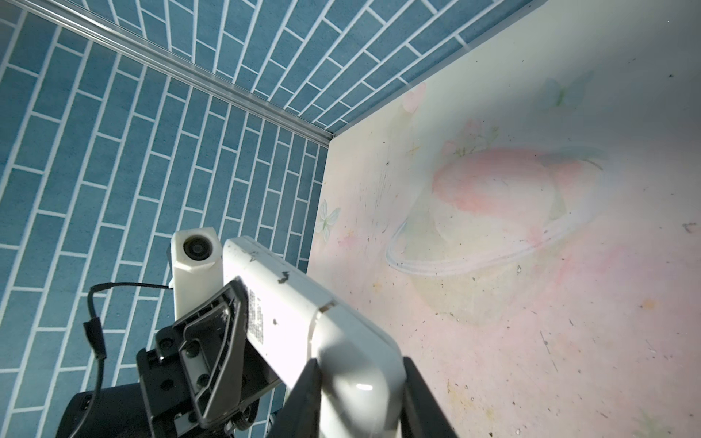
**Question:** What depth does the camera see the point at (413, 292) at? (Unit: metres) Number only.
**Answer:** 0.349

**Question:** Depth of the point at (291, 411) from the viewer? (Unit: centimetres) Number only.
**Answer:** 6.8

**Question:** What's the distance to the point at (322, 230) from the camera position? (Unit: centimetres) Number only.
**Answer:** 62.2

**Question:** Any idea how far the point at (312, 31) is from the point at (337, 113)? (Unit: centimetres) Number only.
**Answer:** 22.4

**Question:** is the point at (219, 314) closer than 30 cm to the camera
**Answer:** yep

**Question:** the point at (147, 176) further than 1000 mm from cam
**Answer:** nope

